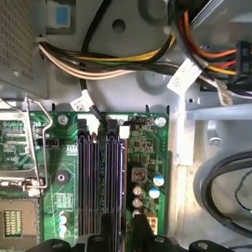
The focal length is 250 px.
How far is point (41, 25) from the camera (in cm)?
16.9
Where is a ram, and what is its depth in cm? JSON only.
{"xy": [123, 183], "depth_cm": 18.0}
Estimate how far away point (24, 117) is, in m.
0.158
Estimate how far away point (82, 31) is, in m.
0.184
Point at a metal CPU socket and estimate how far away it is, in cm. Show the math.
Position in the image: (13, 220)
Edge pixels: (13, 199), (13, 249)
Span in the image = 249 - 199 = 50 px
Physical span ~ 4.0 cm
Distance = focal length * physical span / span in the image = 250 * 4.0 / 50 = 20.0 cm
